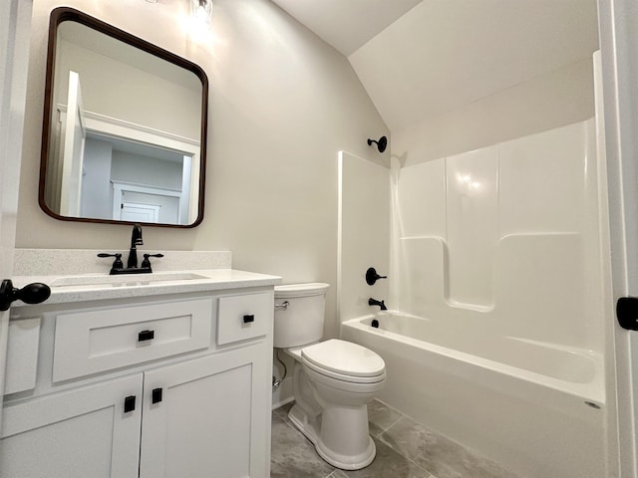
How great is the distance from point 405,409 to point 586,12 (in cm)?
249

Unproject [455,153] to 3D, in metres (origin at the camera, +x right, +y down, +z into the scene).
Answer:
(1.11, -0.69, 2.07)

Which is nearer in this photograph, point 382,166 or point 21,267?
point 21,267

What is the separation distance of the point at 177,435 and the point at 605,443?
5.08 ft

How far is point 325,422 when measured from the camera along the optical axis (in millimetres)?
1275

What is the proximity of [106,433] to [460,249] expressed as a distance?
7.07 ft

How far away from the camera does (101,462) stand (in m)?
0.66

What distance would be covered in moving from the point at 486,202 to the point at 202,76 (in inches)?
78.8

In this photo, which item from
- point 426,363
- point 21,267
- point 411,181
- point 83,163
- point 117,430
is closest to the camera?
point 117,430

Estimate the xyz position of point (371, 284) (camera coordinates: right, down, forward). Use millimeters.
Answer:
(446, 387, 2164)

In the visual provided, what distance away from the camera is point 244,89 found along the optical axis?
151 cm

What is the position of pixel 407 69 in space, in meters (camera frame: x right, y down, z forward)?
(0.70, -1.35, 2.01)

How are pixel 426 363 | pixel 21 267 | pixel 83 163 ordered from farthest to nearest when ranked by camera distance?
1. pixel 426 363
2. pixel 83 163
3. pixel 21 267

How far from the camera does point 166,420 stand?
0.76 metres

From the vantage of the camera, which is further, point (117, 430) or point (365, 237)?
point (365, 237)

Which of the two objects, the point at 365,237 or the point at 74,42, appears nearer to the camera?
the point at 74,42

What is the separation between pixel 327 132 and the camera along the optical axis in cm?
194

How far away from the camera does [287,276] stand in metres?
1.67

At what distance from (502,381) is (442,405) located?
374 millimetres

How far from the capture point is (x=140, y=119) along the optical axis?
1179 mm

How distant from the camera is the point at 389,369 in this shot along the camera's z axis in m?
1.61

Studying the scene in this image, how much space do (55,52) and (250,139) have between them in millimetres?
826

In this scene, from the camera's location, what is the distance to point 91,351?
0.65 m
